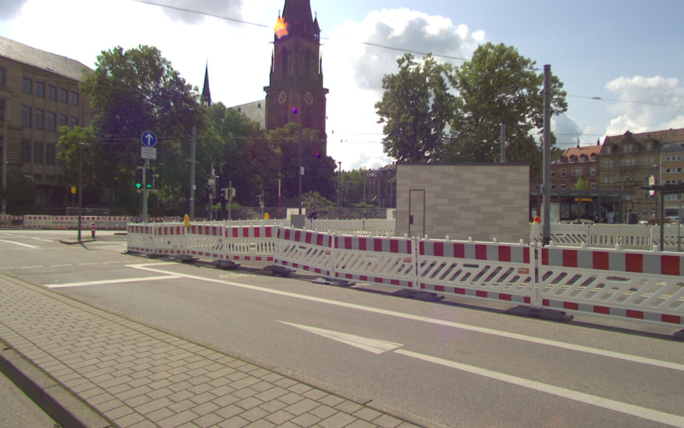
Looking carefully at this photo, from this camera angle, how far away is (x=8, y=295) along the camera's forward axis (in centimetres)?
717

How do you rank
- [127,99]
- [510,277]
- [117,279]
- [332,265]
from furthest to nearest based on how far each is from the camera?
[127,99] → [332,265] → [510,277] → [117,279]

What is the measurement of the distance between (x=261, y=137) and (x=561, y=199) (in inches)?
1776

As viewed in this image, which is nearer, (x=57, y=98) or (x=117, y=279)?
(x=117, y=279)

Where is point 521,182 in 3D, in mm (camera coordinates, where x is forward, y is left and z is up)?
(12686, -4958, 838)

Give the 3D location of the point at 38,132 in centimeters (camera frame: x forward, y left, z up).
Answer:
(6118, 4068, 1059)

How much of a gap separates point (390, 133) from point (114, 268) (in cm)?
4457

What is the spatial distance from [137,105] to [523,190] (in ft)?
157

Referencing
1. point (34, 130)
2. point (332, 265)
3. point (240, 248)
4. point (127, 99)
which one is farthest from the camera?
point (34, 130)

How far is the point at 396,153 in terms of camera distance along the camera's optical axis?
178 feet

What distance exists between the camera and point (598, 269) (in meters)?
6.68

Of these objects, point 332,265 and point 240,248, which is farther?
point 240,248

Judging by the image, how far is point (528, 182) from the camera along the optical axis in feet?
41.6

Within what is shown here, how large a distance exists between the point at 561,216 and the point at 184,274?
80.4 ft

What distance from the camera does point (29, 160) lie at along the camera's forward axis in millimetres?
60063

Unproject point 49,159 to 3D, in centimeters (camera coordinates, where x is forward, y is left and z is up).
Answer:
(6295, 4029, 726)

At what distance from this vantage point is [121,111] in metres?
52.7

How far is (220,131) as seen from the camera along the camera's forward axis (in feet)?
219

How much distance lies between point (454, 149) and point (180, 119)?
101 feet

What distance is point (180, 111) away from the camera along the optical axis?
5170 centimetres

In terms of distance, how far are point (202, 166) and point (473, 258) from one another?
5191 centimetres

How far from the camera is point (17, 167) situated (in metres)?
57.6

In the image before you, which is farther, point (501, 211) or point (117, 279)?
point (501, 211)
